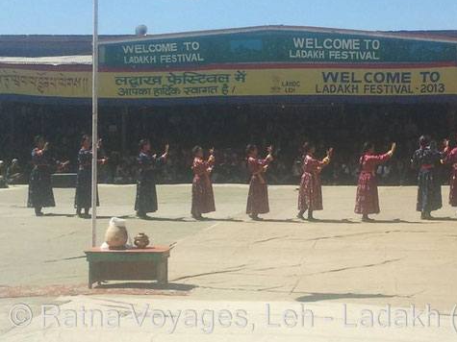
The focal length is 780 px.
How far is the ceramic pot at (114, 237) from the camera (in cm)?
941.4
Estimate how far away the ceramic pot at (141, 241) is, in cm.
955.5
